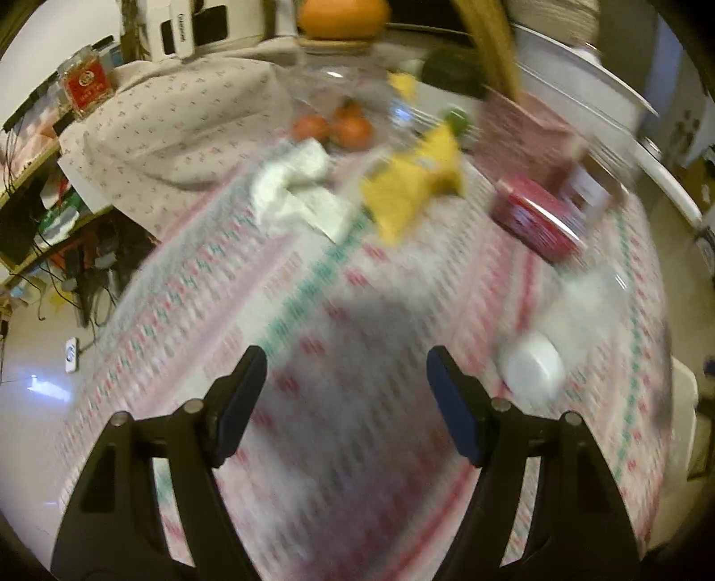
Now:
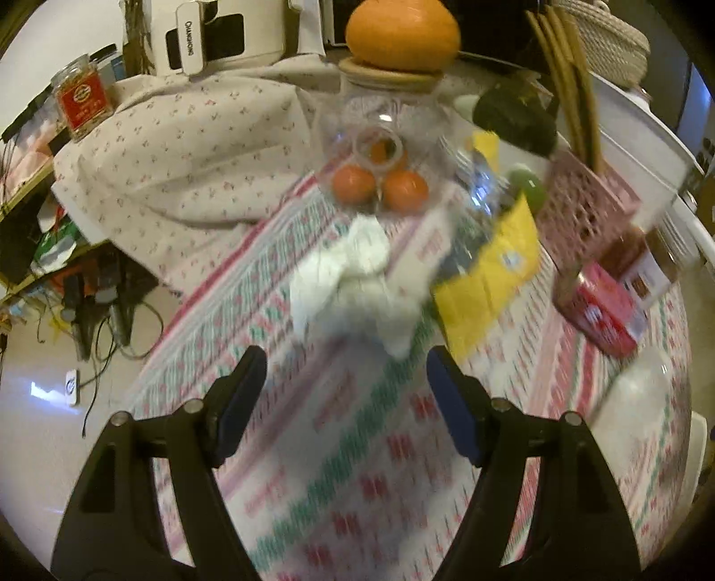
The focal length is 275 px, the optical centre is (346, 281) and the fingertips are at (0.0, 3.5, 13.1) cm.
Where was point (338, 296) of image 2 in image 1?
[288, 197]
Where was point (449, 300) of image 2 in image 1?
[375, 194]
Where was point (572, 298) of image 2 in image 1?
[504, 207]
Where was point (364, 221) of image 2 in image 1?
[307, 142]
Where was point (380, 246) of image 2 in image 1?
[319, 157]
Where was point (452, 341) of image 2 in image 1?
[382, 231]
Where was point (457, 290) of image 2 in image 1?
[380, 185]
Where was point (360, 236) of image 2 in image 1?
[302, 148]
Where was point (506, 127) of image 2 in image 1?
[443, 78]
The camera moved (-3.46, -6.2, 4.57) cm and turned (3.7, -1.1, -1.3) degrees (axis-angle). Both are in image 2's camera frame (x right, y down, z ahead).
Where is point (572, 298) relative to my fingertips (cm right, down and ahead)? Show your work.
Match in image 1: (504, 207)
Lens distortion: too large to triangulate
Depth: about 15.6 cm
Right of the camera: about 17.2 cm
Down from the camera: about 1.3 cm
From the fingertips = (right, down, depth) - fingertips = (17.2, 1.3, 15.6) - (0.0, 3.5, 13.1) = (17.2, -2.2, 2.5) cm
Would the fingertips close on that exact spot? no
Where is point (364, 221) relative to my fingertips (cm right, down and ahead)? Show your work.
Match in image 1: (307, 142)
Lens distortion: too large to triangulate
Depth: about 16.1 cm
Right of the camera = (x - centre x) * depth / focal length = (364 - 346) * 16.1 / 275 = 1.1 cm
Down from the camera = (y - centre y) * depth / focal length = (221 - 281) * 16.1 / 275 = -3.5 cm
From the fingertips = (right, down, depth) - fingertips = (1.1, -3.5, 16.1) - (0.0, 3.5, 13.1) = (1.1, -7.0, 3.0) cm
Would the fingertips close on that exact spot? no
